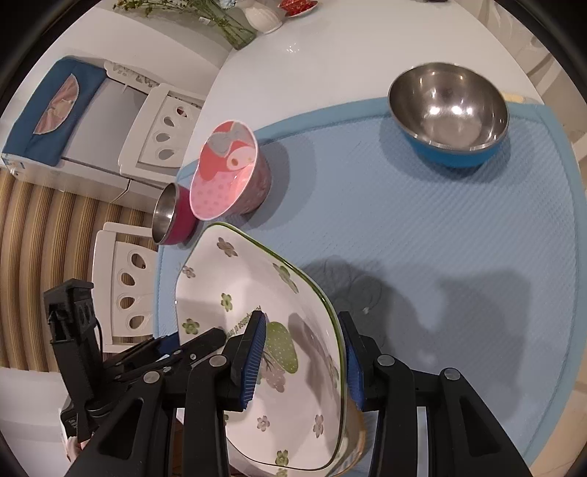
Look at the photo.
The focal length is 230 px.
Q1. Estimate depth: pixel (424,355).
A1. Its depth is about 0.170 m.

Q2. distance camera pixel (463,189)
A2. Approximately 0.167 m.

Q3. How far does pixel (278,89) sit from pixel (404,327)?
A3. Straight line: 0.445 m.

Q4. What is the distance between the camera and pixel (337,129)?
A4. I'd say 0.252 m.

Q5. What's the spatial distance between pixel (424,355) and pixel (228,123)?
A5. They're about 0.360 m apart.

